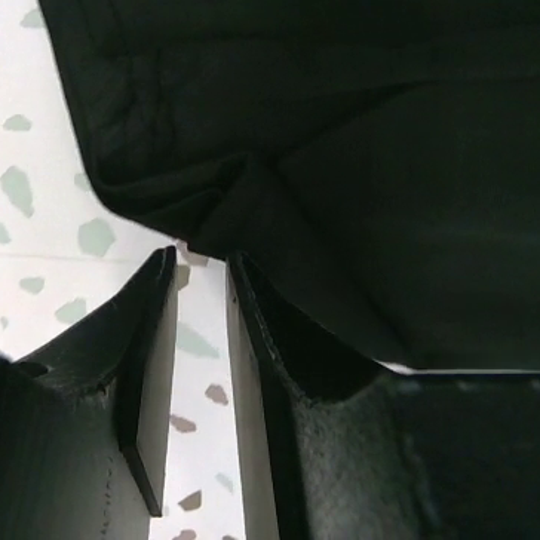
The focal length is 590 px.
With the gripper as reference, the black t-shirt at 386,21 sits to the right.
